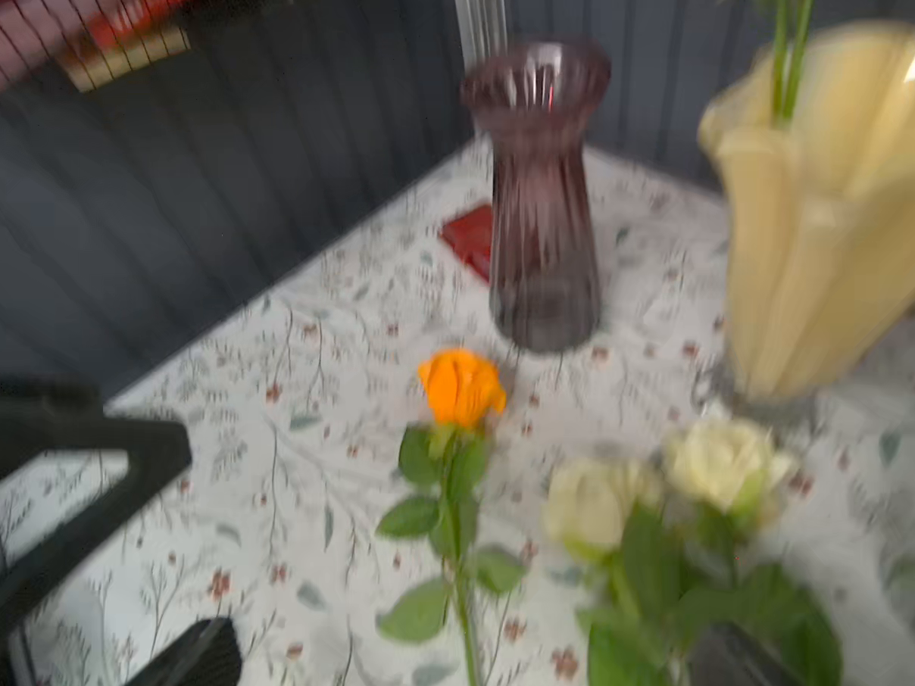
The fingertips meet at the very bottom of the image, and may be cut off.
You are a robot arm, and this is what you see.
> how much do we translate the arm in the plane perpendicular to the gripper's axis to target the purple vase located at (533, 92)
42 millimeters right, 83 millimeters up.
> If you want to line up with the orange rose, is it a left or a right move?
Left.
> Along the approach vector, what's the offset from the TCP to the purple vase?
330 millimeters.
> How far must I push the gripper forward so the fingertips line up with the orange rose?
284 millimeters.
